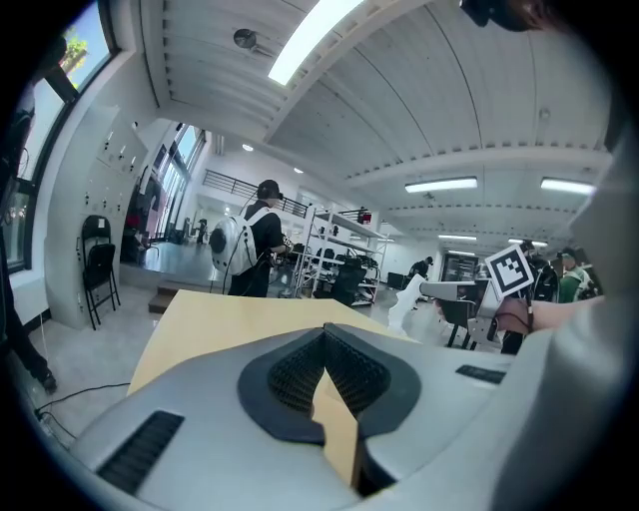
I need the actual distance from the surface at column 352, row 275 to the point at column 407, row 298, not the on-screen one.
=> ~216 centimeters
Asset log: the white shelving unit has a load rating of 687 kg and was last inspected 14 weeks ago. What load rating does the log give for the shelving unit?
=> The shelving unit's load rating is 687 kg.
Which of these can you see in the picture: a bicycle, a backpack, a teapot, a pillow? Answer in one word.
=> Backpack
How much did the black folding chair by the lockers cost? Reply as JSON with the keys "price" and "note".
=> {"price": null, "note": "The photo doesn't show what the chair cost, so I can't tell."}
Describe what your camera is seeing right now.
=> A fisheye view from above a gripper shows a light wooden tabletop in a bright, white-ceilinged room with shelving, chairs and several people, one of them wearing a light-coloured backpack.
